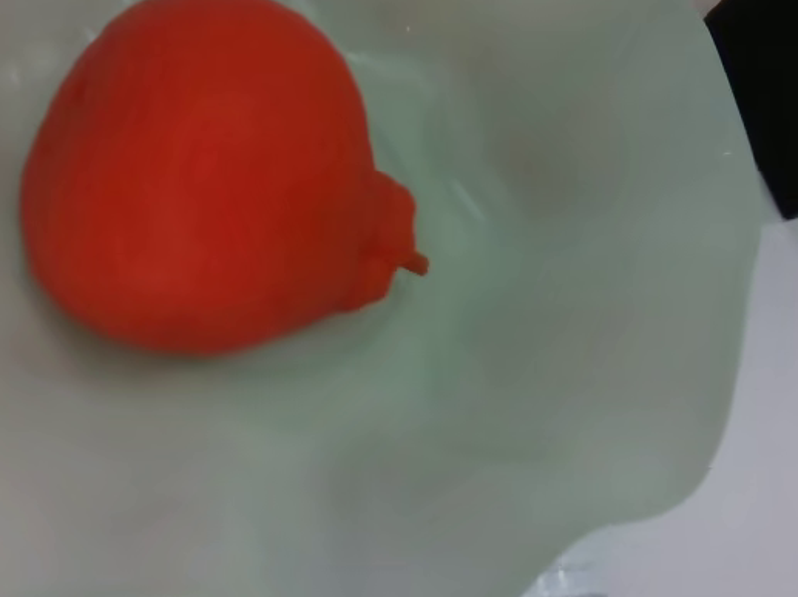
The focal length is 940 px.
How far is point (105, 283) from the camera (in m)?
0.19
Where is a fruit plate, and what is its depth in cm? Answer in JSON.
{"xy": [590, 386], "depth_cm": 23.3}
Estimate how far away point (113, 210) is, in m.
0.18
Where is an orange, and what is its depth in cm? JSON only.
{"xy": [206, 192], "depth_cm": 18.1}
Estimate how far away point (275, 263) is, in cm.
18.6
